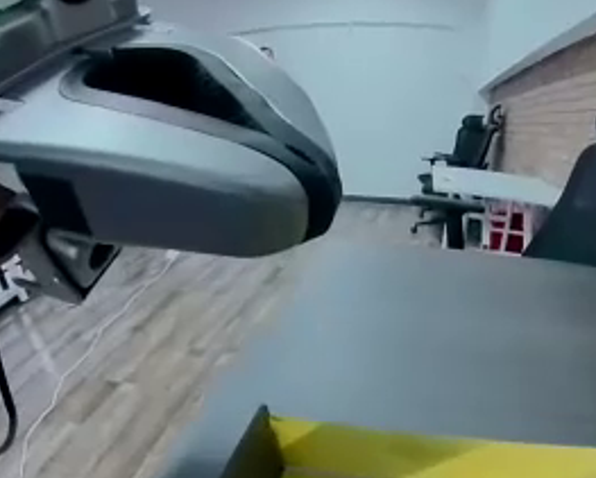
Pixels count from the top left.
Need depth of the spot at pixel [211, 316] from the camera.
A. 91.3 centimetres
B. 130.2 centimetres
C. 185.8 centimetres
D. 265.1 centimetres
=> C.
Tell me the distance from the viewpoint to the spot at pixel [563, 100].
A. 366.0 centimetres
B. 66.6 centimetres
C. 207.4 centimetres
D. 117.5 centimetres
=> D.
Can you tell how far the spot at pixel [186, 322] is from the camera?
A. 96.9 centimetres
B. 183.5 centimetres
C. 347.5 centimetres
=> B.
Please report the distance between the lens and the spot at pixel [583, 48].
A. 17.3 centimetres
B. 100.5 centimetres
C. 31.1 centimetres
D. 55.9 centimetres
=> B.
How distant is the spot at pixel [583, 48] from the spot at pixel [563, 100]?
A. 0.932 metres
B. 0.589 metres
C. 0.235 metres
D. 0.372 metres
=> C.
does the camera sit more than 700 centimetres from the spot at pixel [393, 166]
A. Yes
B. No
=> B.
